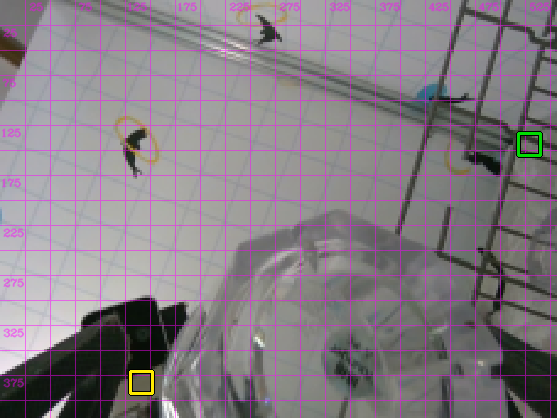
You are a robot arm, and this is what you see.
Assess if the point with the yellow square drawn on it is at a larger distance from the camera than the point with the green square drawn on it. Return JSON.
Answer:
{"value": false}
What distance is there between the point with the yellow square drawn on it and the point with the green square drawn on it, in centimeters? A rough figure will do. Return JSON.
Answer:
{"value_cm": 63}
